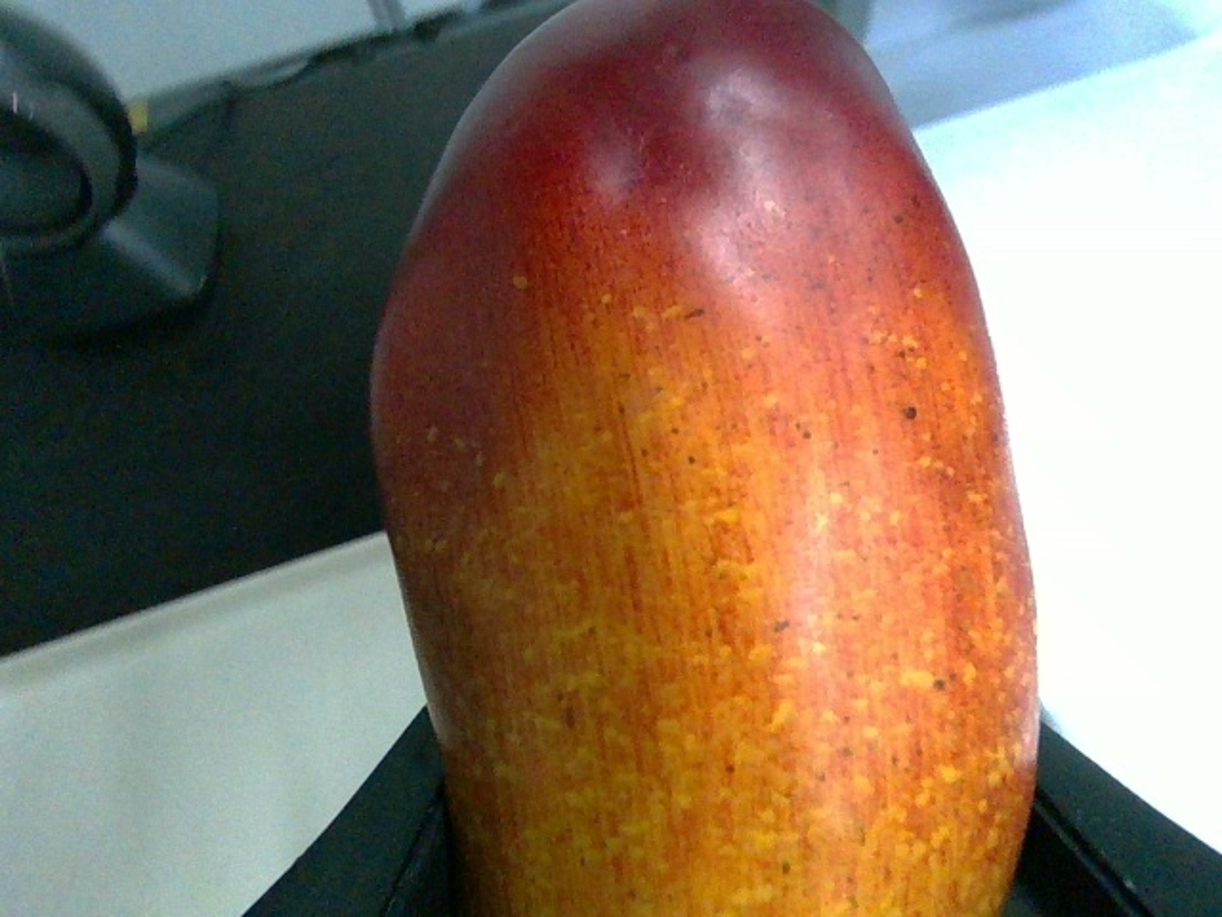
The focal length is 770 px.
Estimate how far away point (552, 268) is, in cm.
6.2
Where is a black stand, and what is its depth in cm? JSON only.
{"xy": [96, 213], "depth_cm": 33.2}
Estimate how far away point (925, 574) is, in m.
0.062
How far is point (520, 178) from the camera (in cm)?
6.5
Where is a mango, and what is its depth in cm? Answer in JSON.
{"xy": [707, 495], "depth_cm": 5.8}
